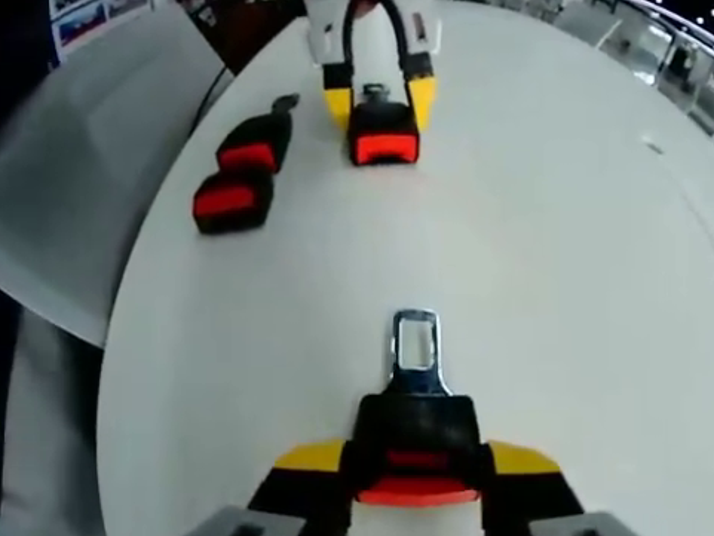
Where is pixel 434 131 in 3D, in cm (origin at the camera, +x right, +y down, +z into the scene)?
(6.5, -12.6, 26.1)

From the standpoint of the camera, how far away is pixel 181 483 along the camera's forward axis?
0.114 m

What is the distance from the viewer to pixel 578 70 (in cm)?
46.2

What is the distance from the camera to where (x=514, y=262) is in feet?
0.572

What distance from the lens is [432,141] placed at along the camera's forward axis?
0.250 meters

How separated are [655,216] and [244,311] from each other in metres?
0.360

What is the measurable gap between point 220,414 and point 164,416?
3.9 centimetres

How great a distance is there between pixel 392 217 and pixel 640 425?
204mm

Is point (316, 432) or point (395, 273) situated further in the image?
point (395, 273)

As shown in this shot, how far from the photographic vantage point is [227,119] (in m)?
0.310

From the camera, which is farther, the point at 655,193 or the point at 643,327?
the point at 655,193

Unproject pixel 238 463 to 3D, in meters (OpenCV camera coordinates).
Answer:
(-0.061, 0.090, 0.121)

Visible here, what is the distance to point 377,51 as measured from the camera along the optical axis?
429 millimetres

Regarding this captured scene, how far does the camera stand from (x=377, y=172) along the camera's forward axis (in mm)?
227

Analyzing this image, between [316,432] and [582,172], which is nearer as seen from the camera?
[316,432]

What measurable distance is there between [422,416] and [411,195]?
149 mm

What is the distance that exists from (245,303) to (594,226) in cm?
25.1

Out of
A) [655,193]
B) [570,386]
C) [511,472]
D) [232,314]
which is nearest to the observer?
[511,472]

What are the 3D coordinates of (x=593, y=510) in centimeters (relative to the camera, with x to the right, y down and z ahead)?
(11.5, 12.0, 8.7)

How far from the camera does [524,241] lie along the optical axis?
0.183 meters

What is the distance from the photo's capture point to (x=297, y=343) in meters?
0.155

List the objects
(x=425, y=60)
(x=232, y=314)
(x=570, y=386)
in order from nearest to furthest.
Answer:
(x=570, y=386), (x=232, y=314), (x=425, y=60)

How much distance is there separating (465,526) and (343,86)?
11.12 inches
